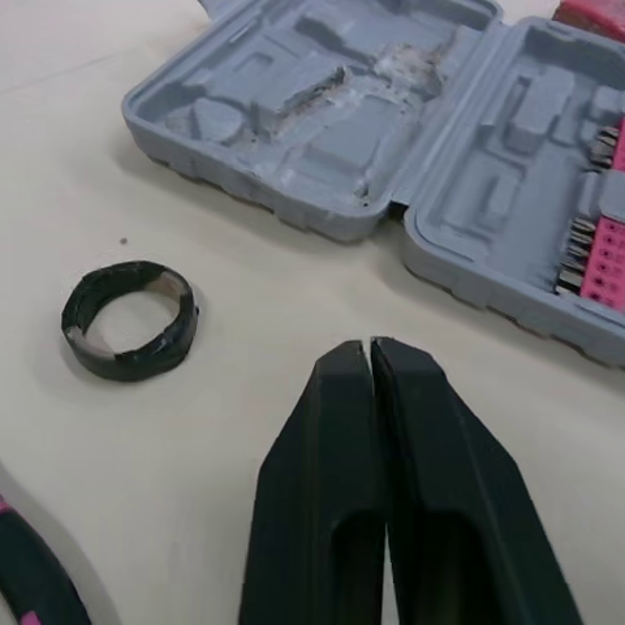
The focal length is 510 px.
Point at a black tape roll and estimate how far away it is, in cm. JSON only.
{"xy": [164, 352], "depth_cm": 16.6}
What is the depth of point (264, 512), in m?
0.061
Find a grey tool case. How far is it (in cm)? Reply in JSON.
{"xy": [328, 111], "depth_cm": 25.0}
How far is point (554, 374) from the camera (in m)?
0.175
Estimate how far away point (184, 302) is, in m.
0.174
